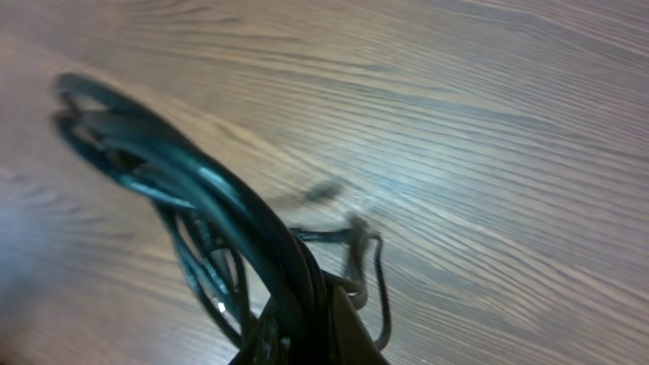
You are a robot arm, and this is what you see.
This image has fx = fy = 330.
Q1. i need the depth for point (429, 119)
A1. 34.2 centimetres

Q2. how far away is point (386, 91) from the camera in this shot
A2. 35.2 centimetres

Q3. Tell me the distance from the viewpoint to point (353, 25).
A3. 36.7 centimetres

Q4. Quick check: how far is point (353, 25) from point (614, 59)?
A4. 26.1 centimetres

